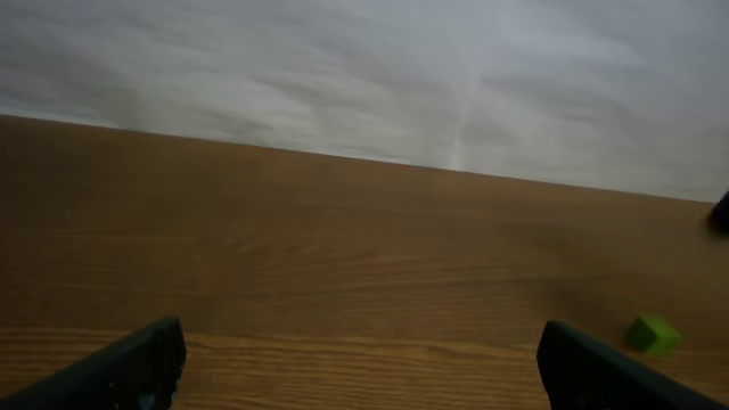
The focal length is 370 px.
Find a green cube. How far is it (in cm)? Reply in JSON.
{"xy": [653, 334], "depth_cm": 35.0}
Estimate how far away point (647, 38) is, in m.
0.589
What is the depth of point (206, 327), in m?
0.296
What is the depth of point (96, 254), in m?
0.346
